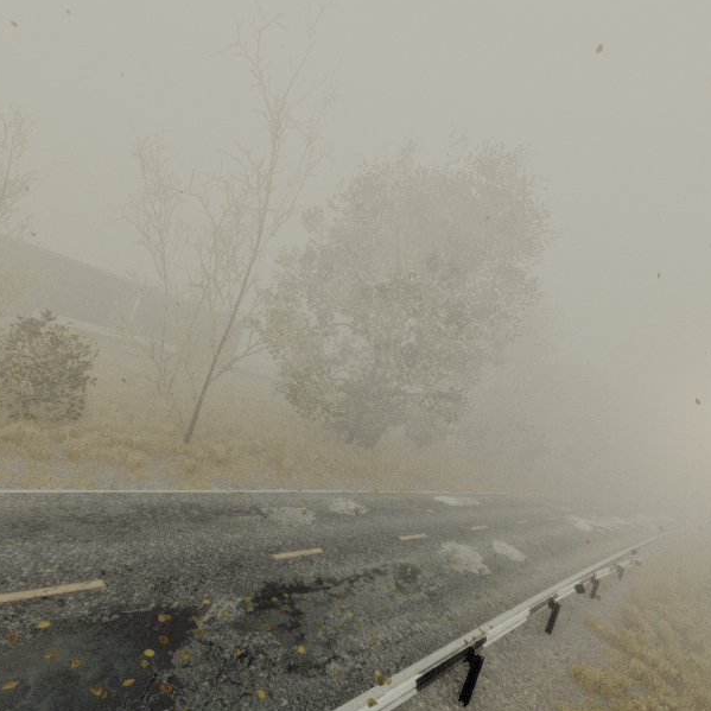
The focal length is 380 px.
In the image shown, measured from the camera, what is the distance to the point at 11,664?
477 centimetres

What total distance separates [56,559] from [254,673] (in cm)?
402

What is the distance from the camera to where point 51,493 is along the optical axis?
8.76 m

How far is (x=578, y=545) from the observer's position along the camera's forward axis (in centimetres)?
1947

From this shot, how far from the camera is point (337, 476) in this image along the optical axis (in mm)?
17651

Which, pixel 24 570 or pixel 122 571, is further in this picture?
pixel 122 571

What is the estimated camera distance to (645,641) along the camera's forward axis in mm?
11348

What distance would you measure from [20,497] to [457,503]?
17322mm

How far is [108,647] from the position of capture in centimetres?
541

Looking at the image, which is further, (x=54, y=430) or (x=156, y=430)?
(x=156, y=430)

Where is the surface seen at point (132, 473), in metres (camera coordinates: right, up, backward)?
(-6.51, -3.45, -11.17)

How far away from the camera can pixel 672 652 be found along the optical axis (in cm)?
1104

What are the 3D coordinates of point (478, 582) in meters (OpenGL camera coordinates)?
(3.81, -7.00, -11.44)

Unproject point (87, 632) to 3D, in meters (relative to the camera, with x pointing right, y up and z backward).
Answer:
(-3.91, -4.05, -5.53)

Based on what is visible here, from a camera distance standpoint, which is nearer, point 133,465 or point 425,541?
point 133,465

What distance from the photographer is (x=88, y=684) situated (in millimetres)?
4850

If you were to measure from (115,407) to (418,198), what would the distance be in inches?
678

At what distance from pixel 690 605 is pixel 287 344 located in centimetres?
2166

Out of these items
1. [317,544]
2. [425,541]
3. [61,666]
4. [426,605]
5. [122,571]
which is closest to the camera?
[61,666]

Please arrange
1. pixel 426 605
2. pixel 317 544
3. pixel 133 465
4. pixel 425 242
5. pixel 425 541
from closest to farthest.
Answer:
pixel 426 605 < pixel 317 544 < pixel 133 465 < pixel 425 541 < pixel 425 242

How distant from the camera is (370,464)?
827 inches
